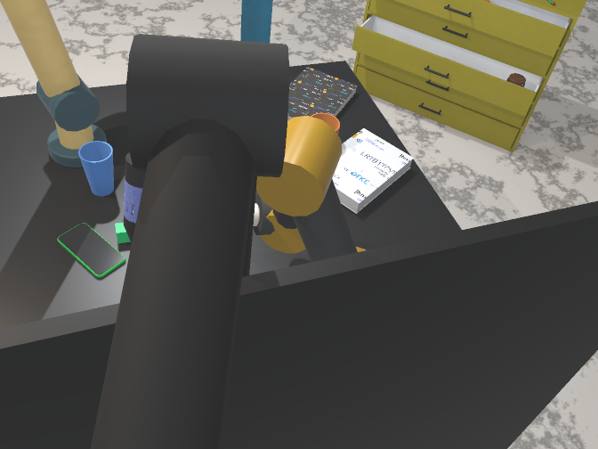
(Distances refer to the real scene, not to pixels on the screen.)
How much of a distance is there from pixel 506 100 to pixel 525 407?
5.838 ft

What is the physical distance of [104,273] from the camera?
3.833 ft

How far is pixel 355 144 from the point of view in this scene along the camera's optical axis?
1476 mm

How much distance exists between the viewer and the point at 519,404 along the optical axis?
3.718 feet

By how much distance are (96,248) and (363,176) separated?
2.026 feet

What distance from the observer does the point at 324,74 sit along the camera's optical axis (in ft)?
5.548

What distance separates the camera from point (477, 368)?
90.5 cm

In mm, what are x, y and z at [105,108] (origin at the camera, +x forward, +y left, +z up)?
(1524, 497, 299)

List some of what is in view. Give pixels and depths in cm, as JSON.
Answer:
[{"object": "phone", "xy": [92, 249], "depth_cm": 120.3}, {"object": "book", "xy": [318, 93], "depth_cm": 162.3}, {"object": "cup", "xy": [98, 169], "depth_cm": 124.8}]

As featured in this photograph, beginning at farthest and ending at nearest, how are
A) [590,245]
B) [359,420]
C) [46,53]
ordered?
[46,53]
[359,420]
[590,245]

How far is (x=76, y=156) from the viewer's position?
134.4cm

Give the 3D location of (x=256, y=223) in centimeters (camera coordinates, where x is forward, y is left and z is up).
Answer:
(111.8, 8.0, 0.3)

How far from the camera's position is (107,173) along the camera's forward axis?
4.167 ft

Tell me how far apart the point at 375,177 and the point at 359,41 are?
5.224 feet

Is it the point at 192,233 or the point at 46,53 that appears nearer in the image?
the point at 192,233

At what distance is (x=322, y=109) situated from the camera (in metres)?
1.579

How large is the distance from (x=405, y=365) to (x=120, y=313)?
0.498 m

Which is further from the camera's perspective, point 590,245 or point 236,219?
point 590,245
